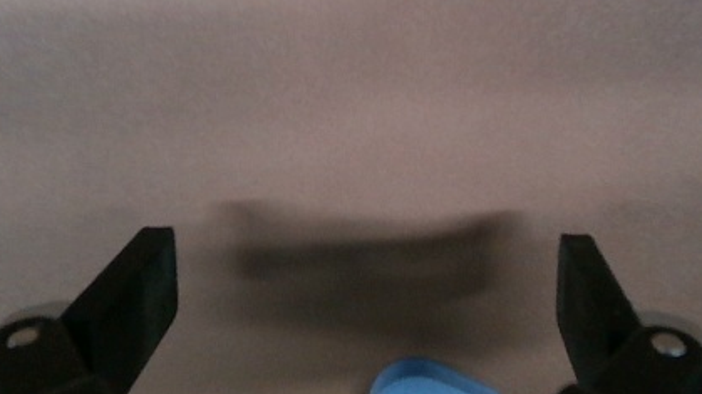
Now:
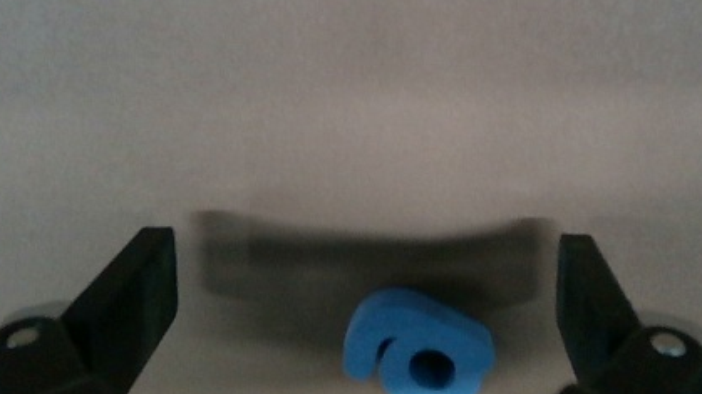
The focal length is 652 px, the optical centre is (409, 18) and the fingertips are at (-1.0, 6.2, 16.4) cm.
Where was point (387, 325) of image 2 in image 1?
[408, 393]
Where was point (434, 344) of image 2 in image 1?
out of view
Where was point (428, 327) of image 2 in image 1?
out of view
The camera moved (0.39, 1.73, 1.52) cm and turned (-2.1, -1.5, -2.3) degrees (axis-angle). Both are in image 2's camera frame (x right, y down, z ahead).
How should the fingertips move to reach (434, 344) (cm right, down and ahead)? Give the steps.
Match in image 1: out of view, so can't triangulate
Depth by eye ≈ 15.0 cm
Right of the camera = (x − centre x) × depth / focal length = (434 − 409) × 15.0 / 652 = 0.6 cm
Down from the camera = (y − centre y) × depth / focal length = (344 − 18) × 15.0 / 652 = 7.5 cm
From the fingertips = (right, down, depth) − fingertips = (0.6, 7.5, 15.0) − (-1.0, 6.2, 16.4) = (1.6, 1.3, -1.4) cm
Between the fingers? maybe
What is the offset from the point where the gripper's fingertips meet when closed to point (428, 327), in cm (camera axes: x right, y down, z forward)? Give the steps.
Match in image 1: out of view, so can't triangulate
Depth by eye ≈ 15.0 cm
Right of the camera = (x − centre x) × depth / focal length = (428 − 409) × 15.0 / 652 = 0.4 cm
Down from the camera = (y − centre y) × depth / focal length = (327 − 18) × 15.0 / 652 = 7.1 cm
From the fingertips = (right, down, depth) − fingertips = (0.4, 7.1, 15.0) − (-1.0, 6.2, 16.4) = (1.4, 0.9, -1.4) cm
Between the fingers? yes
